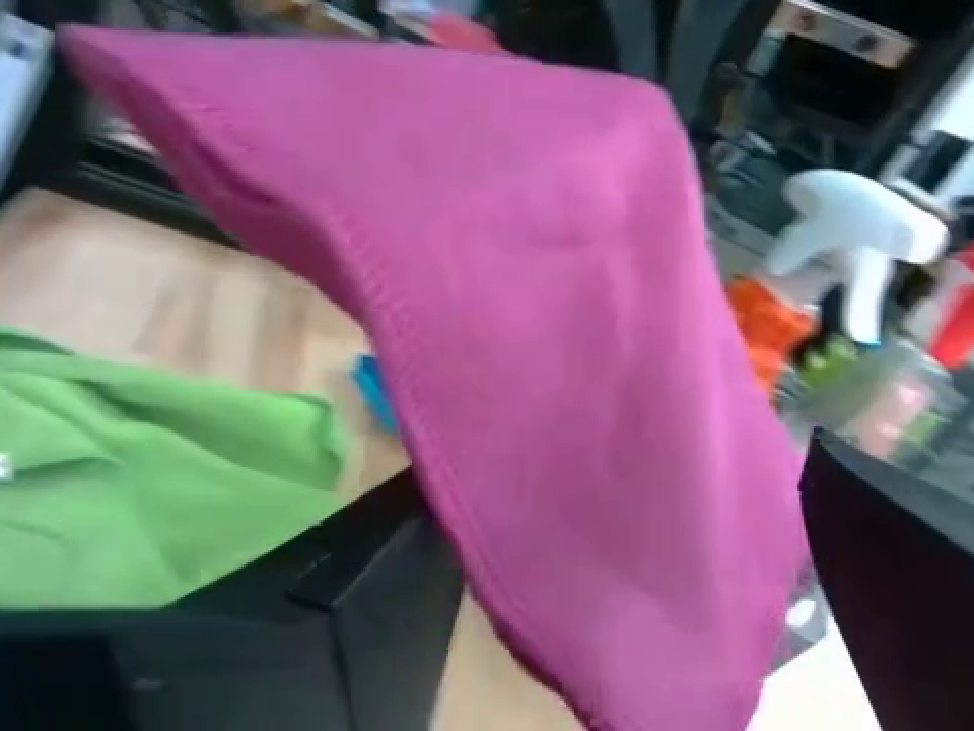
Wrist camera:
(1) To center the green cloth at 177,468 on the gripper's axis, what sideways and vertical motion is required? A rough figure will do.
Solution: left: 8 inches and down: 4 inches
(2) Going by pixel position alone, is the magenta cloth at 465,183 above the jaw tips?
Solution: yes
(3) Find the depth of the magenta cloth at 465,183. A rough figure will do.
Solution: 3 inches
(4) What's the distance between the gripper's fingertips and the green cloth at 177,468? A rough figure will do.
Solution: 11 inches
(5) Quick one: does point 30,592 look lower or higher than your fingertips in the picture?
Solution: lower
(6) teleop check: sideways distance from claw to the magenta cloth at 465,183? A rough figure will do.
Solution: left: 1 inch
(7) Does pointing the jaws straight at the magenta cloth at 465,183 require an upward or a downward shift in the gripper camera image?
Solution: up
